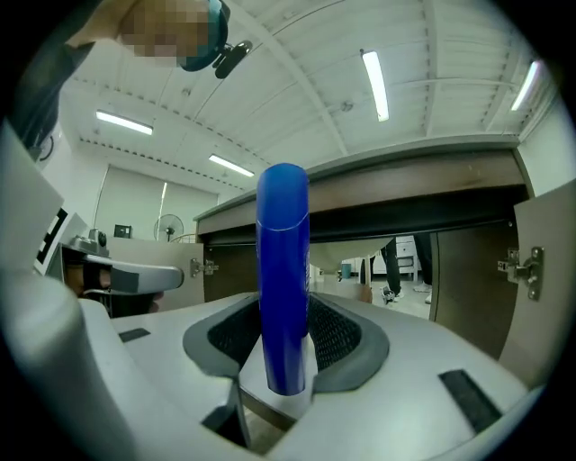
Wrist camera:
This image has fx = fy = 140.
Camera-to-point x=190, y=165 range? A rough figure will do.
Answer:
The camera is 298 cm from point x=190, y=165.
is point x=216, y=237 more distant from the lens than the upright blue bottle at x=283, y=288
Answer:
yes
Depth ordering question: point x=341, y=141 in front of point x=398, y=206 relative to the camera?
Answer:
no
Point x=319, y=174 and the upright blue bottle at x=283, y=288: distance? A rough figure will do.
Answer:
It comes to 16 cm.
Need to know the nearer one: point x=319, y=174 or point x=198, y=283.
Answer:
Point x=319, y=174, it seems.
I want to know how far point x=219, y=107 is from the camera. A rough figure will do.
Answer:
Looks like 160 cm.
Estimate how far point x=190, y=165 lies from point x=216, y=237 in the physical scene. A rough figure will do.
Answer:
396 cm
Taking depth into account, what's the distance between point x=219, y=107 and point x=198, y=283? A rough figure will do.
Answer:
That's roughly 256 cm.
